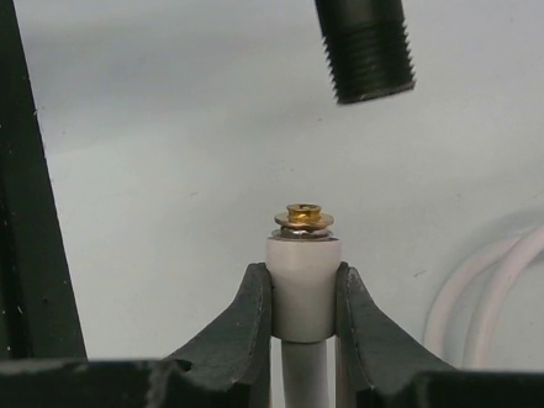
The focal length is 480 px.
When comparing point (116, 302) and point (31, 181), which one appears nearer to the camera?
point (116, 302)

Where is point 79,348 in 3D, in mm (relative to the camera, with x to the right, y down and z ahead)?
(-121, 91, 310)

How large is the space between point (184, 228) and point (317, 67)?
190 millimetres

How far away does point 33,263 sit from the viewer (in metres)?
0.33

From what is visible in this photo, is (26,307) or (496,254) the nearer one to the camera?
(26,307)

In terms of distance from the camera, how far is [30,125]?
0.38 metres

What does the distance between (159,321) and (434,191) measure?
0.23 meters

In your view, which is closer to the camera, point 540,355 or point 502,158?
point 540,355

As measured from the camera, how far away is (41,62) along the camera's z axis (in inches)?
16.14

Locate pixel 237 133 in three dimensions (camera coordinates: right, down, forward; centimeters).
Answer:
(-2.7, -5.6, 39.2)

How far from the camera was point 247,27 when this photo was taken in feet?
1.46

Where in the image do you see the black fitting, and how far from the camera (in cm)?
[365,16], 10.6 cm

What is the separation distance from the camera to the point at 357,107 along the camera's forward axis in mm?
413

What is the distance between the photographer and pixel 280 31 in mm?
446

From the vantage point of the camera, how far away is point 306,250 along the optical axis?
12.9 centimetres

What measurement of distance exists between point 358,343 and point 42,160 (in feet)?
1.13

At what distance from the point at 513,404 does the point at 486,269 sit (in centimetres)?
35.7

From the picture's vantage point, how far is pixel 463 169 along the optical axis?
0.39 meters
